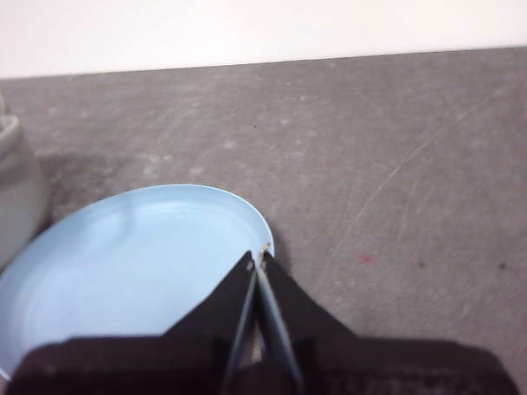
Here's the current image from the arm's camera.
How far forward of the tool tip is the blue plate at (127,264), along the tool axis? about 0.156m
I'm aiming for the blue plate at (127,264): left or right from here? left
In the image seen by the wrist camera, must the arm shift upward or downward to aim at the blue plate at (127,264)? down
